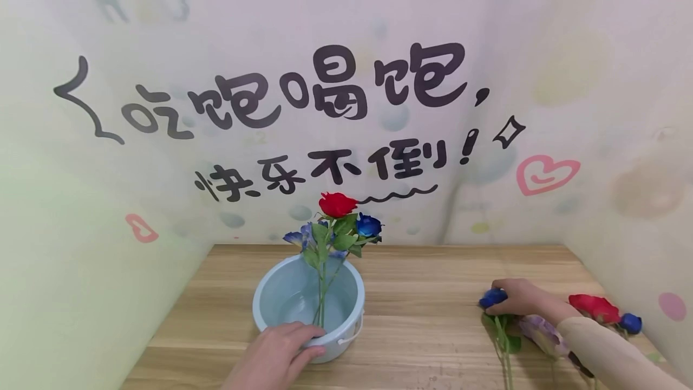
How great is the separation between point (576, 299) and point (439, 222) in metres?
0.317

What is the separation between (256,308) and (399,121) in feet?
1.443

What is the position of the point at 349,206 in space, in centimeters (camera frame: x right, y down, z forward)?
(0.4, 2.4, 49.6)

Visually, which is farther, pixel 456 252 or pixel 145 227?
pixel 456 252

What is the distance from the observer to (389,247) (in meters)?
0.744

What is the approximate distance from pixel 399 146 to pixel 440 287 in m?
0.386

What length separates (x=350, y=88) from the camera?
1.467ft

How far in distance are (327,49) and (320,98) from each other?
0.280 ft

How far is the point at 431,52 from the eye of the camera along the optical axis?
15.70 inches

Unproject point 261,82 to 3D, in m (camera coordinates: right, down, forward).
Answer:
(-0.148, -0.213, 0.445)

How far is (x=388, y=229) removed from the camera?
0.696 meters

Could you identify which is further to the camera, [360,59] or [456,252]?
[456,252]

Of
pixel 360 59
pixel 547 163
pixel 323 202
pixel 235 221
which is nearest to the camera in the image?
pixel 360 59

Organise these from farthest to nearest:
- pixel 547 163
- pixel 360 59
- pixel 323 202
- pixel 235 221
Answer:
1. pixel 235 221
2. pixel 547 163
3. pixel 323 202
4. pixel 360 59

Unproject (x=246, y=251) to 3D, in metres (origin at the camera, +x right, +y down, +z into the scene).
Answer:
(-0.306, 0.189, 0.780)

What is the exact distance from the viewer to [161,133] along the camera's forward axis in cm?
50.5

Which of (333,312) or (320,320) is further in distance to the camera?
(333,312)

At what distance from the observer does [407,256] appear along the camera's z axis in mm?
713

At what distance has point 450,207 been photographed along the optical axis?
639mm

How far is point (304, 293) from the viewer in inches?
21.41

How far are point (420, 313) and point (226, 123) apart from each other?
586 mm

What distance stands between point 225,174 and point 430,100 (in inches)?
17.49

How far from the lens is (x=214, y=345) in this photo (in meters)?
0.527
